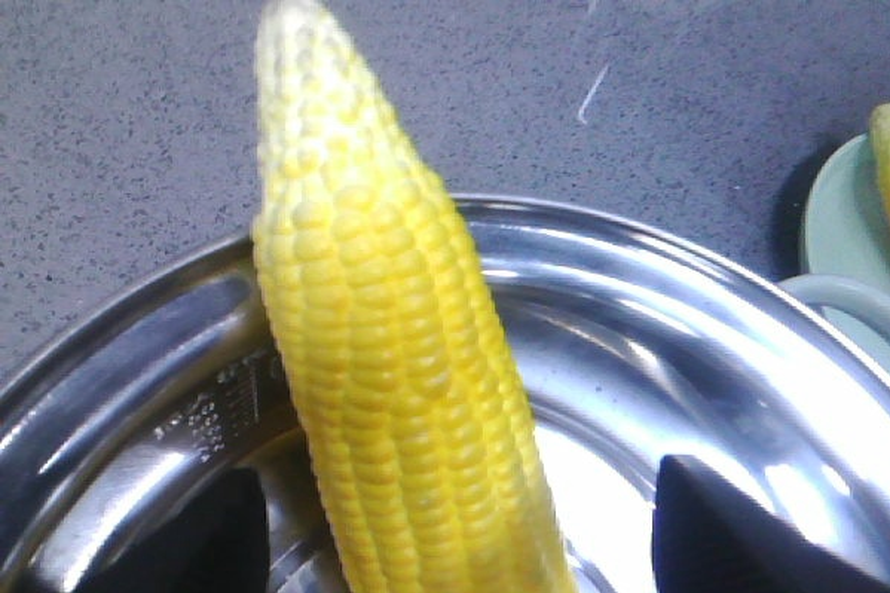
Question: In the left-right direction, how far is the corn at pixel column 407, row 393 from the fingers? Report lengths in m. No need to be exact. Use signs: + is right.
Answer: -0.01

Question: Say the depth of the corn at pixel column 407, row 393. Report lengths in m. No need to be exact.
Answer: 0.13

